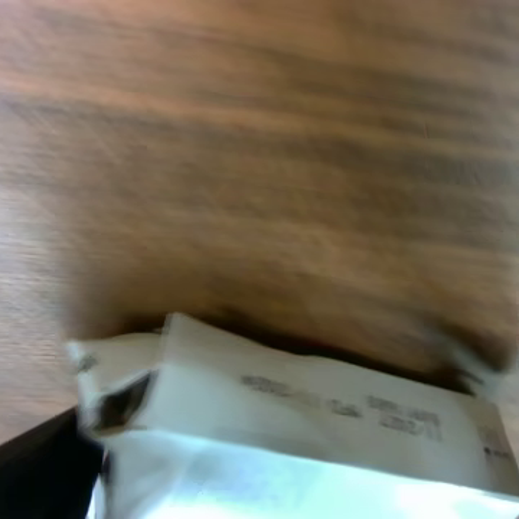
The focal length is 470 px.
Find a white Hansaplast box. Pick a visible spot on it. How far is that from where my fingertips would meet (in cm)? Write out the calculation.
Where the fingertips would meet: pixel (326, 429), depth ≈ 9.5 cm
White Hansaplast box: pixel (265, 433), depth ≈ 7.1 cm
Forward = object depth − fingertip depth = 7.1 − 9.5 = -2.4 cm
Right of the fingertips ≈ -0.9 cm
Down from the fingertips ≈ -0.8 cm
Straight-line distance = √(forward² + right² + down²) = √((-2.4)² + (-0.9)² + (-0.8)²) = 2.7 cm
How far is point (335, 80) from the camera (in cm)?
6.3
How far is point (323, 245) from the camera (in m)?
0.077
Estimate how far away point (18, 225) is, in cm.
6.9
